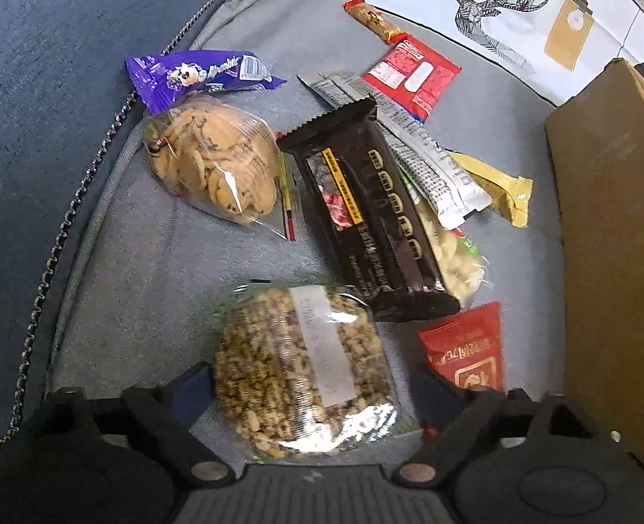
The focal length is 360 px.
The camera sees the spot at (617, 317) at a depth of 18.2 cm.
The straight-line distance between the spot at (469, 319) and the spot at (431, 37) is 30.4 cm.
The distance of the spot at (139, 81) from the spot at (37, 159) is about 7.3 cm.
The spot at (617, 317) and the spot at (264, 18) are 37.4 cm apart.
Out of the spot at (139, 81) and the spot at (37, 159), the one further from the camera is the spot at (139, 81).
